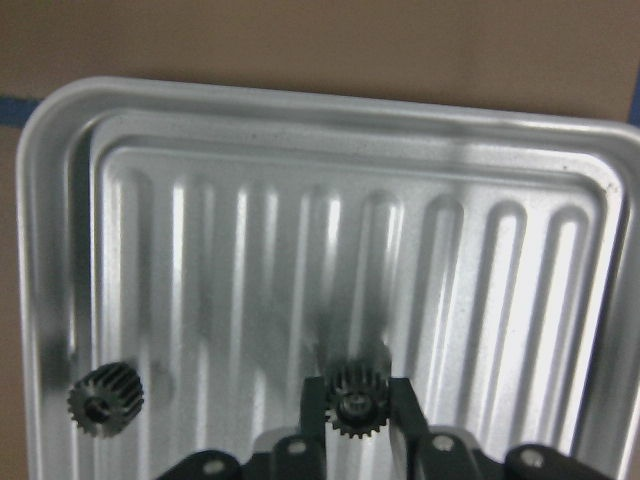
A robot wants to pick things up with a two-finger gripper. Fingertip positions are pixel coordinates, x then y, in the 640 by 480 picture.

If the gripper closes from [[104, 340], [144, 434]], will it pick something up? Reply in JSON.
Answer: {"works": true}

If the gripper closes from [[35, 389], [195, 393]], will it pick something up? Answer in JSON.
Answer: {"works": false, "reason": "blocked"}

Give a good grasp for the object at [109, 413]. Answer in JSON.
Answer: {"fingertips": [[87, 317], [140, 461]]}

